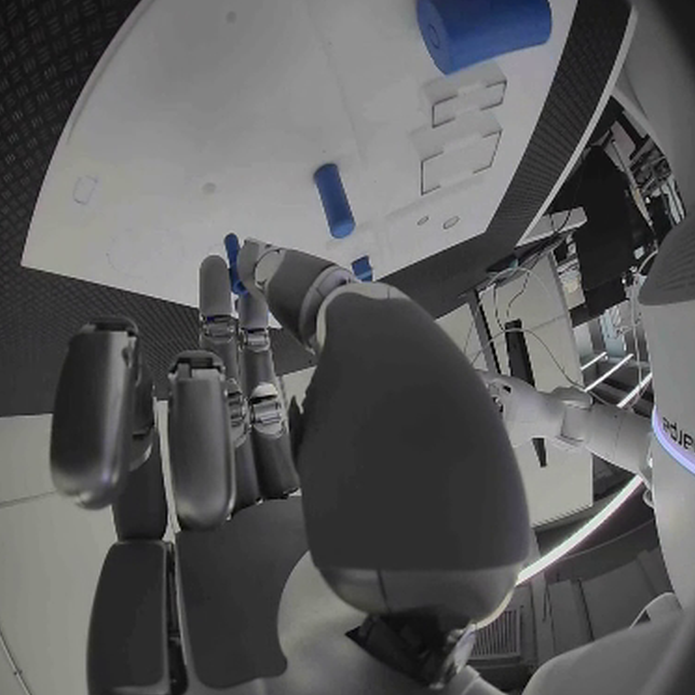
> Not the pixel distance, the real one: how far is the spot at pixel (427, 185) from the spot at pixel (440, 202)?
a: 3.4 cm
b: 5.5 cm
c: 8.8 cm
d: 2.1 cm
b
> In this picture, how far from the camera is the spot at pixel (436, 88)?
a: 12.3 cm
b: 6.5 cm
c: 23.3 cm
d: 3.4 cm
a
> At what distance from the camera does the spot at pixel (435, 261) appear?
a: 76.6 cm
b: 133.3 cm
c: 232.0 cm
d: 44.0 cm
d
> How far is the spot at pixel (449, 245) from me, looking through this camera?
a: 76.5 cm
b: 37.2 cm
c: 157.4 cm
b
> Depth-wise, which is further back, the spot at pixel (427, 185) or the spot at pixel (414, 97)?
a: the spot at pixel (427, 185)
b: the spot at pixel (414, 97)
a
